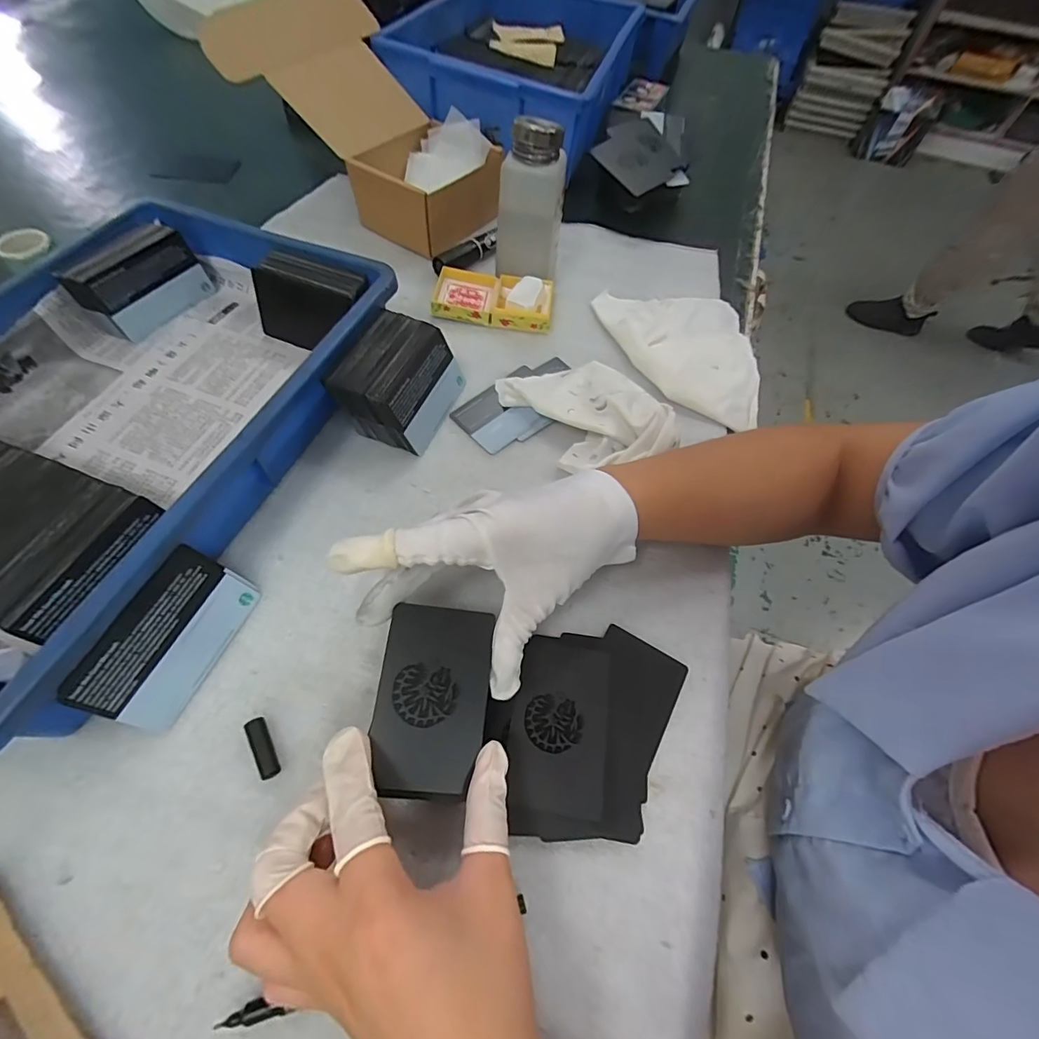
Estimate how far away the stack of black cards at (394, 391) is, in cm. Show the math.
Opposite edges: (431, 324), (363, 435)
Actual size: about 9.9 cm
Size in pixels = sqrt((431 - 363)^2 + (435 - 324)^2) = 130 px
Focal length: about 460 px
Distance from the camera = focal length * actual size / size in pixels = 460 * 9.9 / 130 = 35.0 cm
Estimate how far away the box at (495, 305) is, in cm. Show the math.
Opposite edges: (433, 293), (552, 308)
Actual size: about 11.2 cm
Size in pixels = sqrt((552 - 433)^2 + (308 - 293)^2) = 120 px
Distance from the camera = focal length * actual size / size in pixels = 460 * 11.2 / 120 = 42.9 cm
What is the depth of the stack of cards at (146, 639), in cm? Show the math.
Opposite edges: (216, 561), (106, 718)
Actual size: about 10.5 cm
Size in pixels = sqrt((216 - 106)^2 + (718 - 561)^2) = 192 px
Distance from the camera = focal length * actual size / size in pixels = 460 * 10.5 / 192 = 25.2 cm
